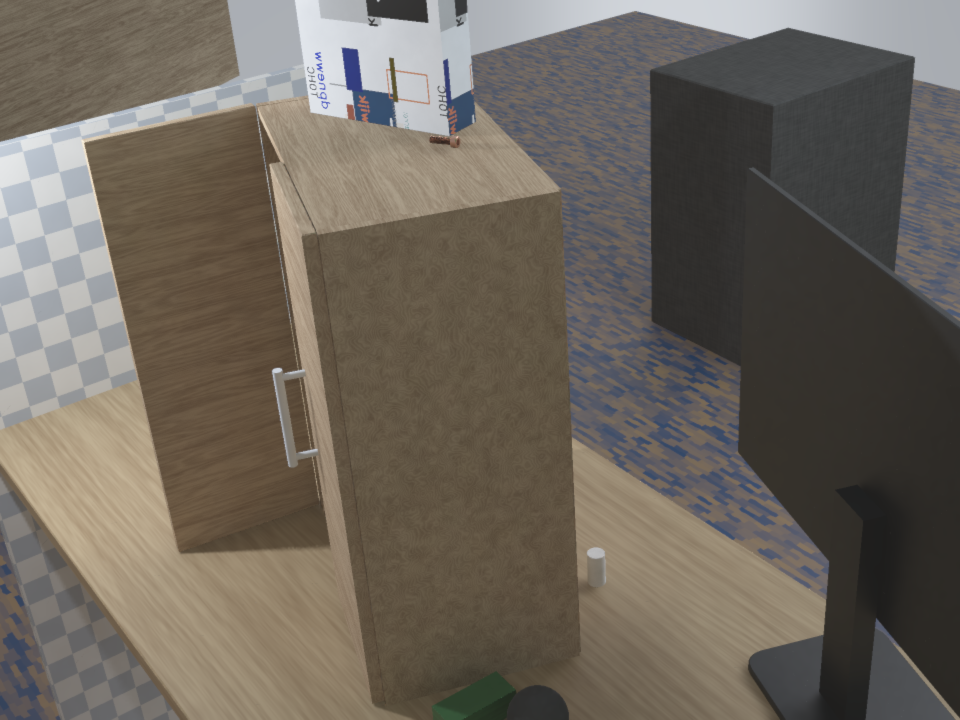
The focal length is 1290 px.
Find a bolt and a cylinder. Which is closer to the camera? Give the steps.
Bolt: pixel (446, 140), depth ≈ 134.1 cm
Cylinder: pixel (596, 567), depth ≈ 158.9 cm
Depths: 134.1 < 158.9
Answer: bolt
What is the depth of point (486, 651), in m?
1.456
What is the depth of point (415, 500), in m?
1.332
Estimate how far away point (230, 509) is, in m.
1.734
